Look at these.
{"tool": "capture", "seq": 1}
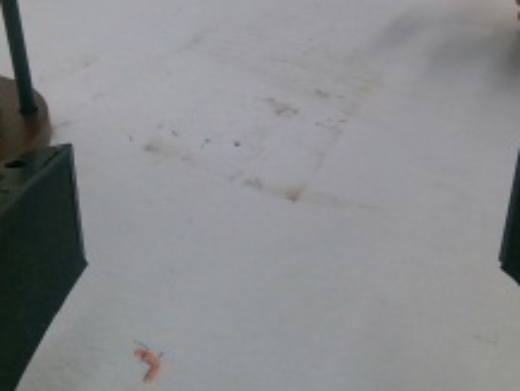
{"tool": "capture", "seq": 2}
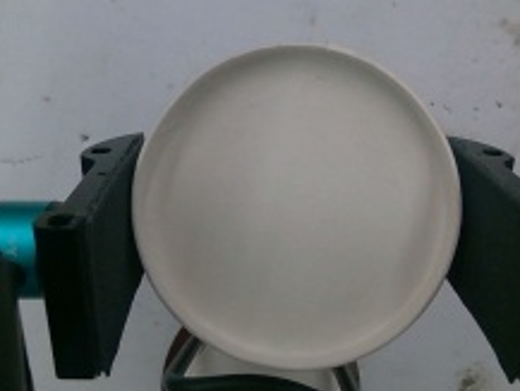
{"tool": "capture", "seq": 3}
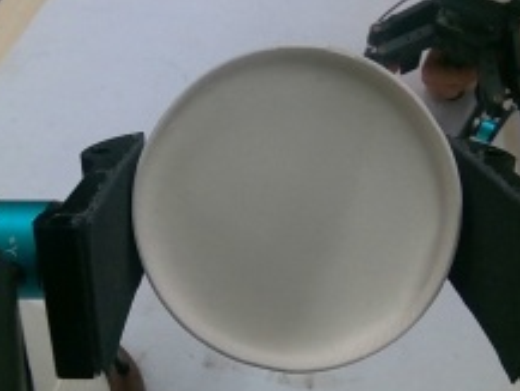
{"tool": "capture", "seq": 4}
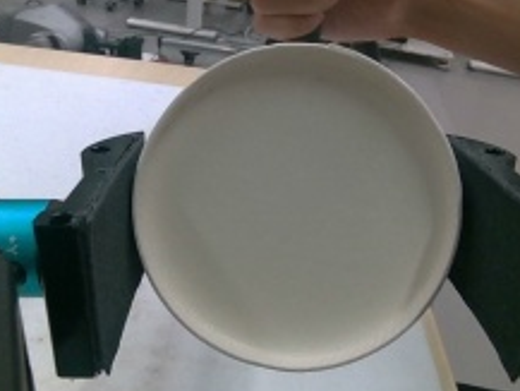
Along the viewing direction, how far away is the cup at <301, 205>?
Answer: roughly 9.1 cm
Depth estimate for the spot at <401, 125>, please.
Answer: roughly 9.1 cm
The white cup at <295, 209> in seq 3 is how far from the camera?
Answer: roughly 9.1 cm
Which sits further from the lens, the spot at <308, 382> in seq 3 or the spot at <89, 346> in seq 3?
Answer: the spot at <308, 382> in seq 3
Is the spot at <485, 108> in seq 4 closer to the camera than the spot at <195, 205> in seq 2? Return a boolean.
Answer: false
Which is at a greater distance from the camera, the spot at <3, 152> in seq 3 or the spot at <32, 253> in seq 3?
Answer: the spot at <3, 152> in seq 3
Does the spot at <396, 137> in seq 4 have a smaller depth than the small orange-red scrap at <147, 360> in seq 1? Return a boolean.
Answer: true
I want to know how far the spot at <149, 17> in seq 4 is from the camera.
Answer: roughly 291.3 cm
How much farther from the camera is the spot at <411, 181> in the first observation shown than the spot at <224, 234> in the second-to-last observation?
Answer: 14.0 cm
